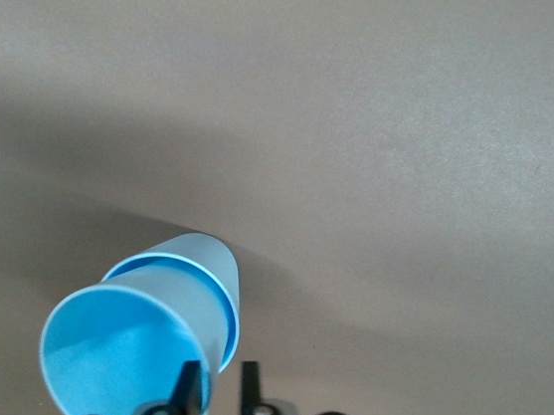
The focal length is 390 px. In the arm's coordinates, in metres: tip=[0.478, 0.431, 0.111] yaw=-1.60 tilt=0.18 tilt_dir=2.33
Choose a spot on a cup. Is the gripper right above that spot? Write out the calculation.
Cup: at (119, 337)
Going straight down, the gripper lands at: (228, 357)
Offset right in the image ≈ -0.058 m
Offset up in the image ≈ 0.002 m
Image right, in the arm's axes = (cos(yaw), sin(yaw)) = (cos(-1.60), sin(-1.60)) = (-0.029, -1.000)
Image up, in the arm's axes = (-sin(yaw), cos(yaw)) = (1.000, -0.029)
Move = offset right × image right + offset up × image up = -0.058 × (-0.029, -1.000) + 0.002 × (1.000, -0.029) = (0.004, 0.058) m
Target = tip + move = (0.478, 0.431) + (0.004, 0.058) = (0.482, 0.489) m
Length of the move = √(0.004² + 0.058²) = 0.058 m
Lined up (within 0.02 m)? 0.058 ≥ 0.02, so no
